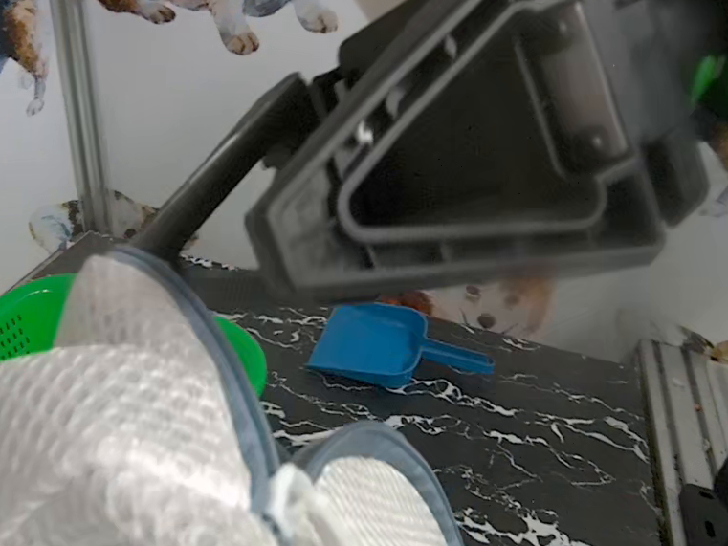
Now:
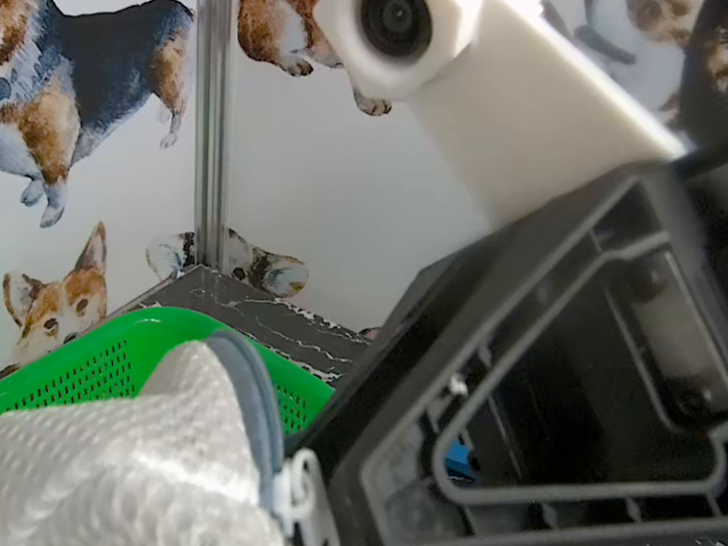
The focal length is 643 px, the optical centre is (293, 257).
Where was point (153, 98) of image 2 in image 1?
[10, 63]
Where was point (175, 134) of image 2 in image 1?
[41, 99]
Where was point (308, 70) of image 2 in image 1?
[171, 16]
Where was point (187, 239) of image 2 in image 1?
[72, 207]
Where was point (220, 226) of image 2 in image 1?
[104, 189]
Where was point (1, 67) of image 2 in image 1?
out of view
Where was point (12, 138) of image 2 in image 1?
out of view
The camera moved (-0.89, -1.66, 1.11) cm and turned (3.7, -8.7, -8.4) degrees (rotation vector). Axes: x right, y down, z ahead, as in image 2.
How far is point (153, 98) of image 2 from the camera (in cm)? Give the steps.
Match in image 1: (10, 63)
Lens distortion: small, but non-square pixels can throw off triangulation
Estimated depth: about 78.3 cm
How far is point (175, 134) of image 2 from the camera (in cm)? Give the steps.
Match in image 1: (41, 99)
Lens distortion: small, but non-square pixels can throw off triangulation
Estimated depth: about 83.6 cm
